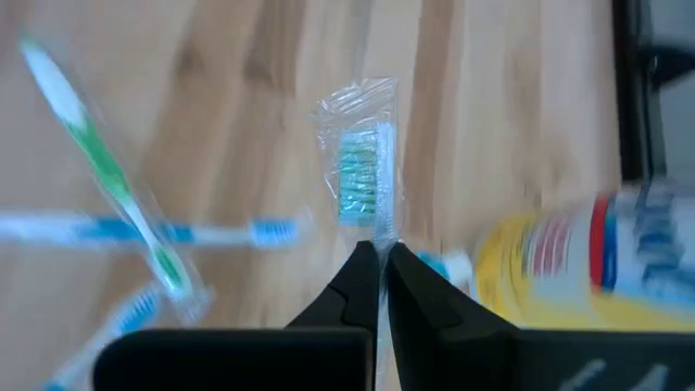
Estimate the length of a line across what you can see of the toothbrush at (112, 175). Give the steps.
Physical size ≈ 18.7 cm
Opposite edges: (27, 39), (190, 298)
Apparent size = √((190 - 27)² + (298 - 39)²) = 306 px
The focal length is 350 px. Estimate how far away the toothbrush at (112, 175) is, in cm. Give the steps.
Distance from the camera = focal length · physical size / apparent size = 350 · 18.7 / 306 = 21.4 cm
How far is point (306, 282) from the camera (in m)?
0.231
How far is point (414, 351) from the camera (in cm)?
7.1
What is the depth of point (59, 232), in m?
0.195
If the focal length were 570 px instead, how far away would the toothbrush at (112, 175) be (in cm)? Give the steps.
Distance from the camera = focal length · physical size / apparent size = 570 · 18.7 / 306 = 34.8 cm
